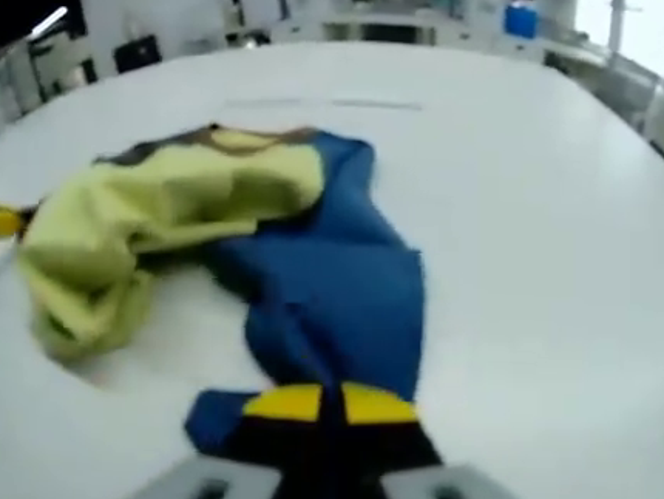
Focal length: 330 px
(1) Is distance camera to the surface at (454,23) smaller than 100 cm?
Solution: No.
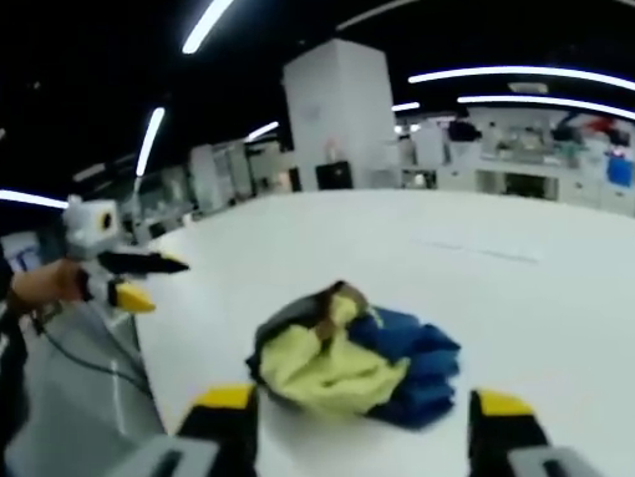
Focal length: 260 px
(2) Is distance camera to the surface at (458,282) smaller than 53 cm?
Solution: Yes.
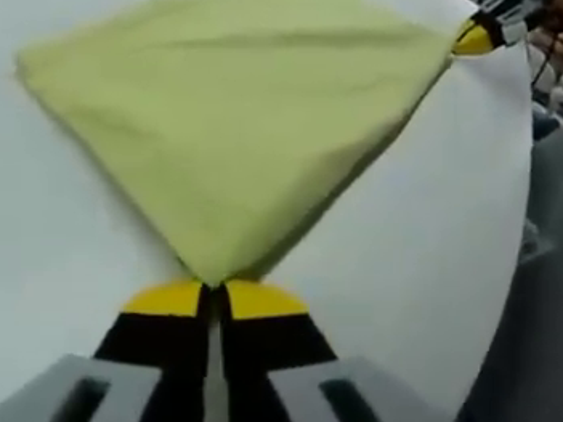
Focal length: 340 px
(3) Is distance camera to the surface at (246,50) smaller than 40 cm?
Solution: Yes.
